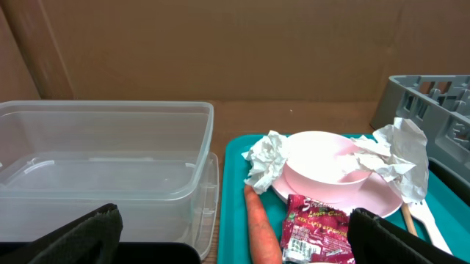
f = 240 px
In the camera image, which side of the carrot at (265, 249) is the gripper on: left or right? left
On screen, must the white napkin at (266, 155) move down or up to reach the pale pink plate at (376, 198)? down
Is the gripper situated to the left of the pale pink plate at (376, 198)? yep
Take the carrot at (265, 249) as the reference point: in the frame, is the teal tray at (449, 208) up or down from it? up
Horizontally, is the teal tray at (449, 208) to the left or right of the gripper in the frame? right
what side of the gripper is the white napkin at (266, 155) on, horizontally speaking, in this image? right
